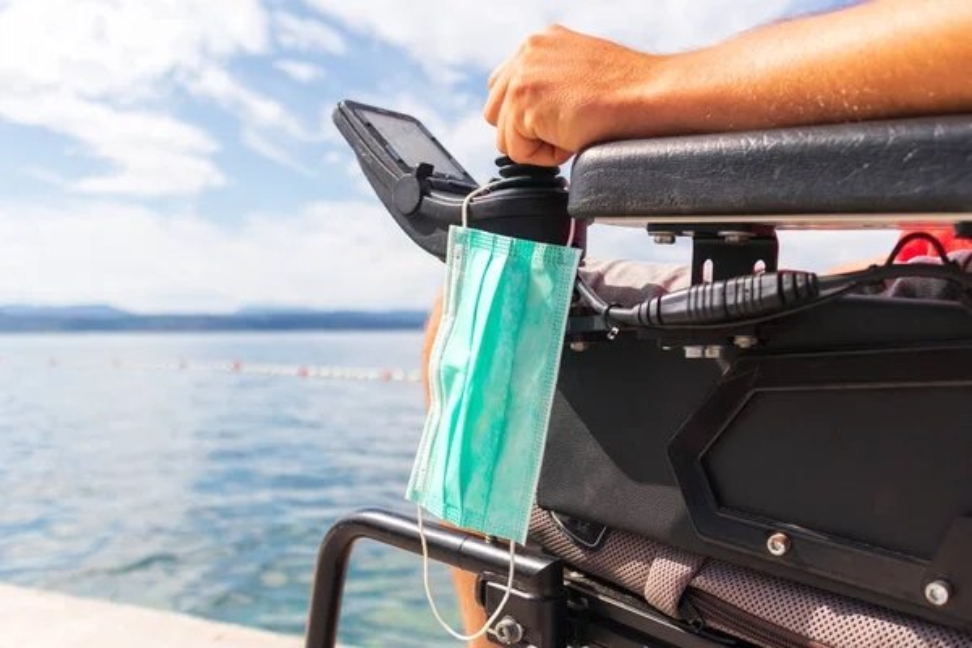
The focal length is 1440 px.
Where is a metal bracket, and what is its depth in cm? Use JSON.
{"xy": [733, 253], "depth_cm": 78.2}
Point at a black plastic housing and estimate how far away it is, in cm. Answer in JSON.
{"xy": [446, 195], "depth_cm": 91.9}
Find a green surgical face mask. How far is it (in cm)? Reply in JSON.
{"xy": [491, 379], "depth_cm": 83.2}
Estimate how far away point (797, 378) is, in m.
0.76
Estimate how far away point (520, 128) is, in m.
0.83
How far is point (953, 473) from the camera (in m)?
0.72
